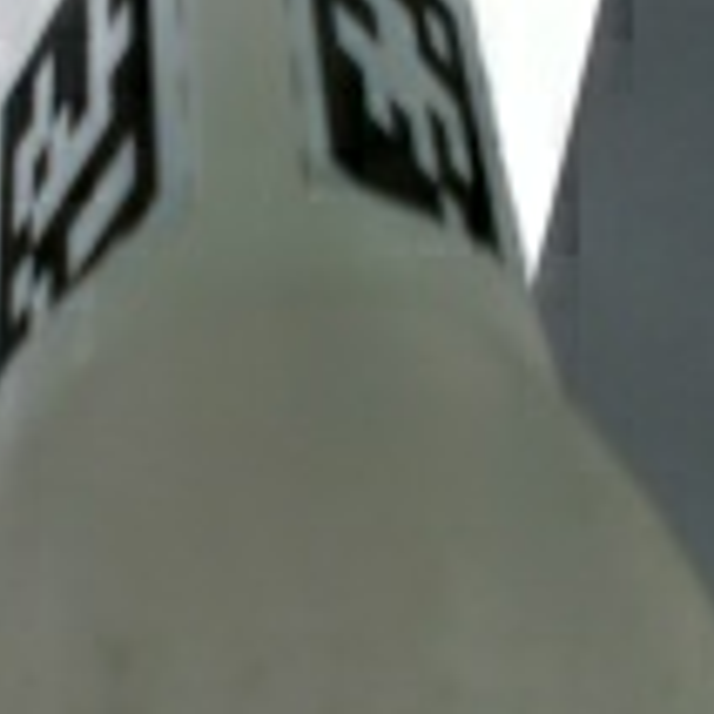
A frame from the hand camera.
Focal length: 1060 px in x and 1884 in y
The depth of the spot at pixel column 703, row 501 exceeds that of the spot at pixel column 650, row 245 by 1.6 inches.
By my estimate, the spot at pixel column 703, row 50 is 8.8 inches from the camera.
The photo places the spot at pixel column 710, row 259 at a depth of 9.8 inches.
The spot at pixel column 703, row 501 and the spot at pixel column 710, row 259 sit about 1.9 inches from each other.
